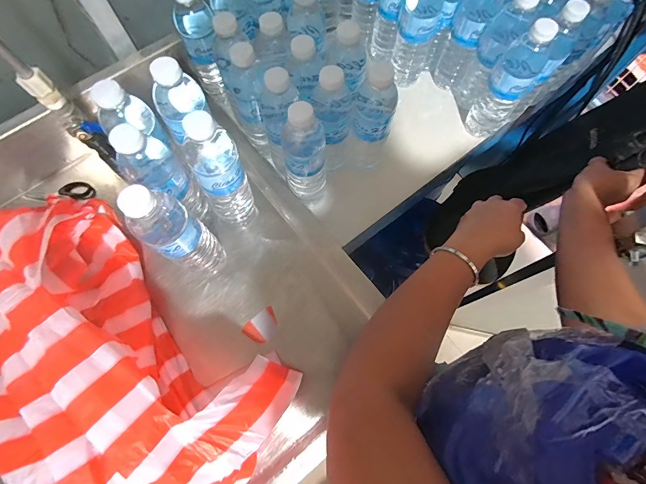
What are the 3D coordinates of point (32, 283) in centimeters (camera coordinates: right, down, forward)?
(-29.2, 4.2, 33.9)

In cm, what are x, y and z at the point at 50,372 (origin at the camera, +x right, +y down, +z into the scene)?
(-25.2, 12.1, 31.2)

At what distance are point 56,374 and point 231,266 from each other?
24.4cm

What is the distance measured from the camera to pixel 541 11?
0.523m

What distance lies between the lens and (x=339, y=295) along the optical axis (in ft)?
1.616

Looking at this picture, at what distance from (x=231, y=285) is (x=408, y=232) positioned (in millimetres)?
655

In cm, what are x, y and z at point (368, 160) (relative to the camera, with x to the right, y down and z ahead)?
(8.4, -15.2, 62.8)

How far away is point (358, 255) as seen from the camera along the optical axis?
1.000 m

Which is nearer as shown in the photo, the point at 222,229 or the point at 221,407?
the point at 221,407

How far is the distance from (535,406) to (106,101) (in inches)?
18.54

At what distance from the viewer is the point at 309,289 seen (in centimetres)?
49.9

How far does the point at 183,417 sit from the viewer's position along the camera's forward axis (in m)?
0.424

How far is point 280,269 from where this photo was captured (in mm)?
512

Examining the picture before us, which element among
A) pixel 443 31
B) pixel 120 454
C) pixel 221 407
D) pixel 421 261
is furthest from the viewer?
pixel 421 261

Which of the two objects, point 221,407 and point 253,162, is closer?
point 221,407

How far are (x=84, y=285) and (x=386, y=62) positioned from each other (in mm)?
664

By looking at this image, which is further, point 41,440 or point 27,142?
point 27,142

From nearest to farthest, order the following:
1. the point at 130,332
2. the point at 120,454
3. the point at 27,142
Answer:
the point at 120,454 < the point at 130,332 < the point at 27,142

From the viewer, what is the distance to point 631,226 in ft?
1.412

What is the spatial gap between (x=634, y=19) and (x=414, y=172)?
611mm

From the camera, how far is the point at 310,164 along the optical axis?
0.466 m

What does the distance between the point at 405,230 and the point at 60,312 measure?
0.860 meters

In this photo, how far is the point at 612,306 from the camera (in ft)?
1.226
